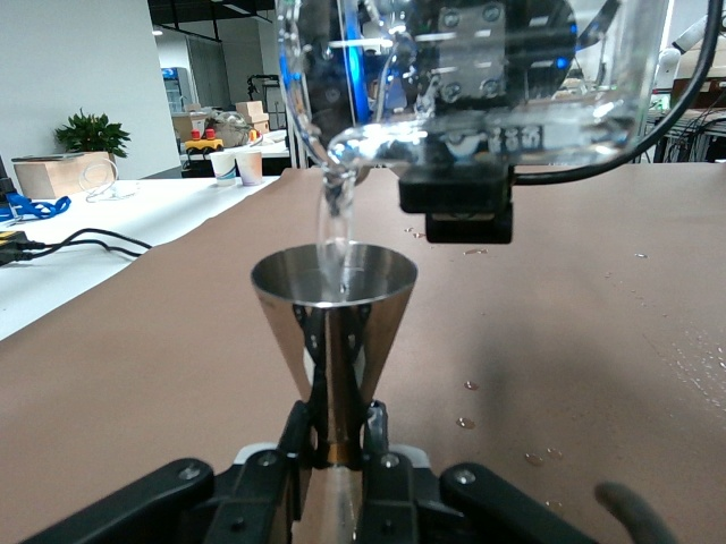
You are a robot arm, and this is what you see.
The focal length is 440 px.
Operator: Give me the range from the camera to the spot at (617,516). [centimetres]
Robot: 22
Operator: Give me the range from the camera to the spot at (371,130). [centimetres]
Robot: 15
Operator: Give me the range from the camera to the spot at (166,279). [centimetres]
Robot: 55
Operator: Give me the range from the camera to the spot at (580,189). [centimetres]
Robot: 91
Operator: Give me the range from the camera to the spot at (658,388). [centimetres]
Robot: 31
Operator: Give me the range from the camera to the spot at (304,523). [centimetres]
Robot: 20
